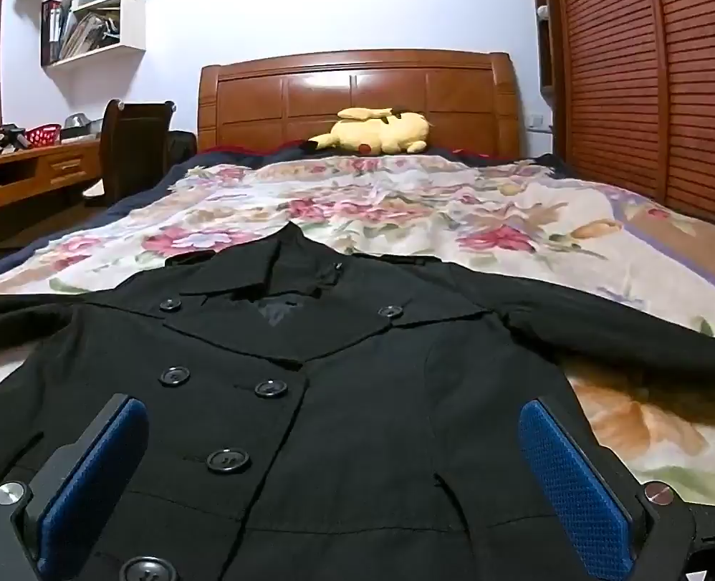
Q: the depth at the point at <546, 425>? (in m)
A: 0.100 meters.
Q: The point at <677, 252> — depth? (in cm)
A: 49.2 centimeters.
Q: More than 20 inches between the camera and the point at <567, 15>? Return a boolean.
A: True
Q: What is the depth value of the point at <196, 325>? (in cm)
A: 36.6 centimeters.
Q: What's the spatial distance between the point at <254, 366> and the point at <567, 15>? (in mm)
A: 1524 millimeters.
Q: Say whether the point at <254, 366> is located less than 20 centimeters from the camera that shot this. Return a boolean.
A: False
